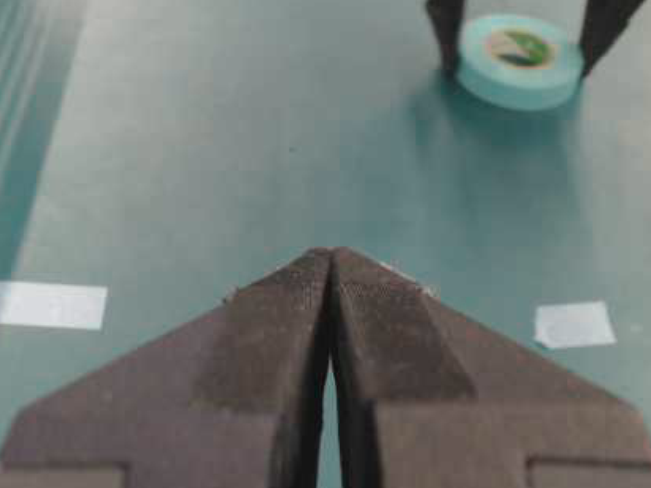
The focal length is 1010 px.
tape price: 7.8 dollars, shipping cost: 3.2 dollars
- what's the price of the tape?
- 7.8 dollars
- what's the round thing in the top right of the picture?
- a roll of tape
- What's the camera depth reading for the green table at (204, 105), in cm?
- Somewhere near 38.5 centimeters.
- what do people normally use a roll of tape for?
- it's used for sticking things together or marking surfaces.
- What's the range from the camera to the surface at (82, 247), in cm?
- Looks like 32.9 centimeters.
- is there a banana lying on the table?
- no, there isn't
